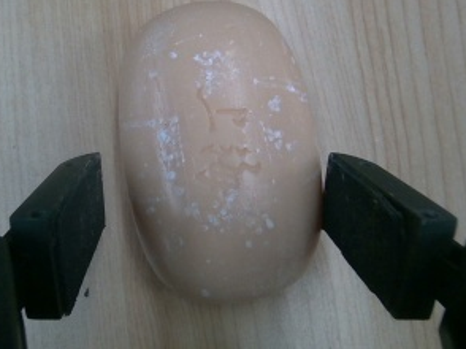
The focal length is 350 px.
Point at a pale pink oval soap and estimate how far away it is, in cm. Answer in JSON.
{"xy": [221, 161], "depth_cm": 7.8}
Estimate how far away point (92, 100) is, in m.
0.121
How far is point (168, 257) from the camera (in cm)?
8.2
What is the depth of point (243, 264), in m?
0.080
